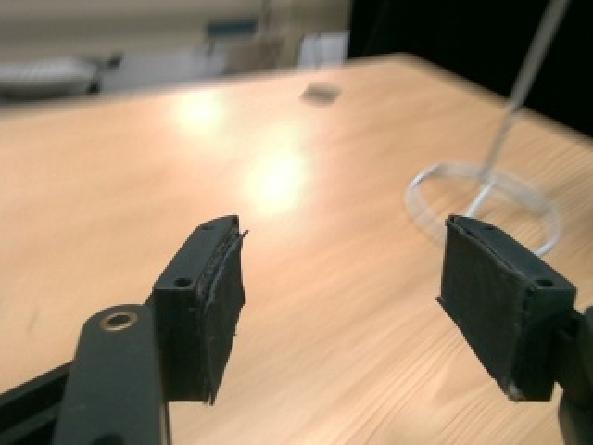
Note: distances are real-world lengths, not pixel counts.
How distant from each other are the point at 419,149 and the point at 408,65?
0.295 meters

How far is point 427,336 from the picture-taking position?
10.43 inches

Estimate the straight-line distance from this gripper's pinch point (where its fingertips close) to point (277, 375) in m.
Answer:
0.147

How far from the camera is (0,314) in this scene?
24.7 cm

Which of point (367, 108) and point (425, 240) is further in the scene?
point (367, 108)

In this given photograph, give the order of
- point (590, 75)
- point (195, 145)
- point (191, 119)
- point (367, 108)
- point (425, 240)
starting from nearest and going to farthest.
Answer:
1. point (425, 240)
2. point (195, 145)
3. point (191, 119)
4. point (367, 108)
5. point (590, 75)

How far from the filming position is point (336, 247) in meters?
0.322

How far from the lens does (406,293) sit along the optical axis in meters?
0.292

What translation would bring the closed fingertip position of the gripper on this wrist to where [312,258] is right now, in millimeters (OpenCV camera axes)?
(1, 20, 197)

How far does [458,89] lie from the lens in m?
0.621

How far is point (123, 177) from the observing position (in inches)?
14.44

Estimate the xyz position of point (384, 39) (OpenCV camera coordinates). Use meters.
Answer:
(0.305, -0.633, 1.387)

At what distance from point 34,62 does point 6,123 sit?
105.4 cm

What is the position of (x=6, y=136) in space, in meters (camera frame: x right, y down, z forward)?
(-0.289, -0.086, 0.400)

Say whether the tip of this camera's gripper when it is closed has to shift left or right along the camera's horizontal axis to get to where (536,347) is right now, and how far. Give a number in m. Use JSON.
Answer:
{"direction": "right", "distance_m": 0.033}

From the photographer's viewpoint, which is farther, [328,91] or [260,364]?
[328,91]

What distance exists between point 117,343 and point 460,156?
0.462 meters

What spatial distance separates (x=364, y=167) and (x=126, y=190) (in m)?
0.230

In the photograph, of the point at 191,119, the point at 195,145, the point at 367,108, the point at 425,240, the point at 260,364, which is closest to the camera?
the point at 260,364

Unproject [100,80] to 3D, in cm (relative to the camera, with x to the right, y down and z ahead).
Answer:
(-91.4, -66.4, 188.0)

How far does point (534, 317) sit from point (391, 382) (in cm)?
18.5

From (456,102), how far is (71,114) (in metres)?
0.505

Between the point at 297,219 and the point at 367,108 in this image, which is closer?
the point at 297,219

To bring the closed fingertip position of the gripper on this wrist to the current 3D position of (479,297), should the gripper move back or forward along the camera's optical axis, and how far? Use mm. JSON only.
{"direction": "back", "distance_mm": 28}

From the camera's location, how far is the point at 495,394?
23.6 centimetres

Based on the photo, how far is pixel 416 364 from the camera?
0.248 m

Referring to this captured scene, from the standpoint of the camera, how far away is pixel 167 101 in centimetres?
49.4
